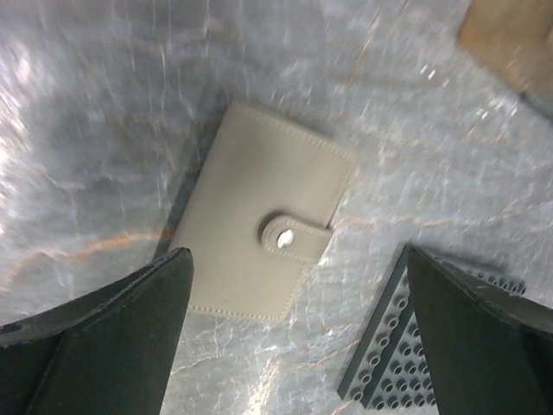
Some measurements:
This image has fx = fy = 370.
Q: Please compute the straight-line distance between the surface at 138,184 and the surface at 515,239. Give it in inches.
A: 12.2
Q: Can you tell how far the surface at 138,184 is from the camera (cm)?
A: 17.5
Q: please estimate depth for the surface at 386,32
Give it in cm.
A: 19.8
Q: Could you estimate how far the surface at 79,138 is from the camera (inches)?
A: 6.3
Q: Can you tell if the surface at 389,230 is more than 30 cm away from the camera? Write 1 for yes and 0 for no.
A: 0
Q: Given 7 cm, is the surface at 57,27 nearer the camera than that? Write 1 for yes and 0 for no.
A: 0
